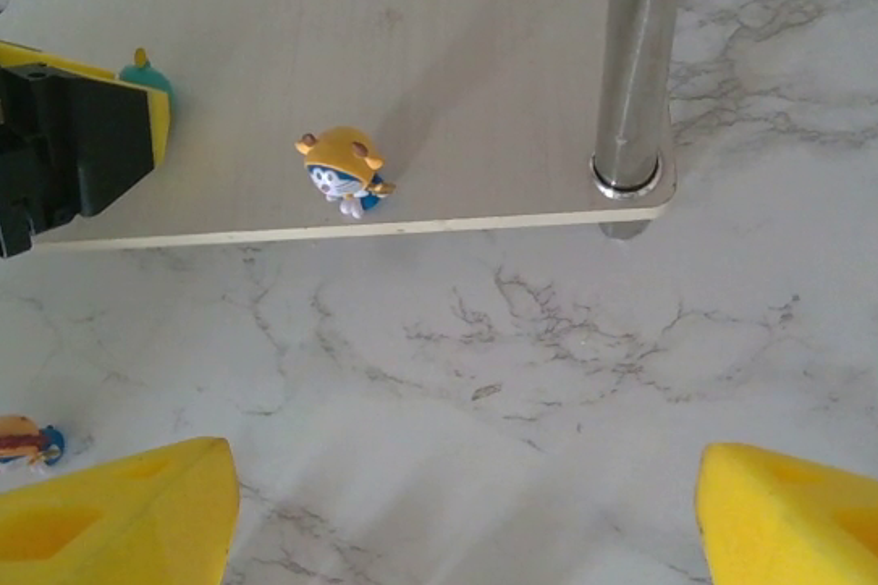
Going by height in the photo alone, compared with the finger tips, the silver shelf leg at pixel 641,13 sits higher.
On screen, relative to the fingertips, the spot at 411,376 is higher.
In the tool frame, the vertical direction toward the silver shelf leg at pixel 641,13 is up.
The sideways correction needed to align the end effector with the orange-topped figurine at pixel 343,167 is 2.0 inches to the left.
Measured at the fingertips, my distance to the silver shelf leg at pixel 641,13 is 5.1 inches.
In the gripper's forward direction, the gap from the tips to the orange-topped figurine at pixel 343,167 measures 6.7 inches.
